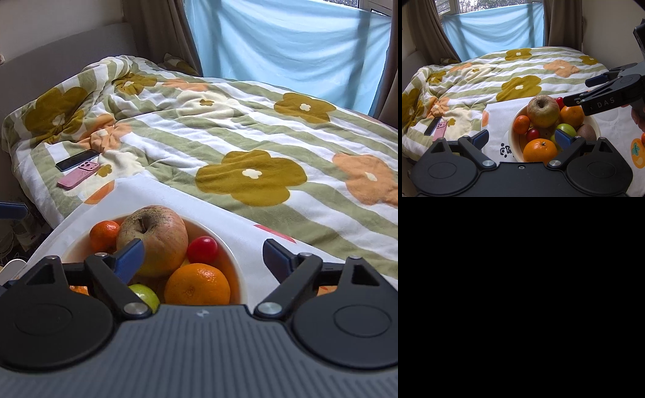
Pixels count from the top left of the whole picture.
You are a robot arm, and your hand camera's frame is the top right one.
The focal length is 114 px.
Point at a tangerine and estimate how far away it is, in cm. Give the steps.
Position in the image: (521, 124)
Endpoints: (517, 133), (526, 115)
Size in the image = sqrt((526 - 517)^2 + (133 - 115)^2) = 20 px
True size: about 4.1 cm
Distance from the camera = focal length * true size / size in the image = 114 * 4.1 / 20 = 23.4 cm
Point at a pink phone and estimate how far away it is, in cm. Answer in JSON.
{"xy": [440, 131], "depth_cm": 48.6}
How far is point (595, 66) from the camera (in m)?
0.808
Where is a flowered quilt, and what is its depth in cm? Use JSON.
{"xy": [520, 75], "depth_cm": 76.2}
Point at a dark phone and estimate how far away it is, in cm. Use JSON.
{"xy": [434, 125], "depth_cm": 52.2}
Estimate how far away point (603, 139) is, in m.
0.083
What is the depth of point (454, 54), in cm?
121.1
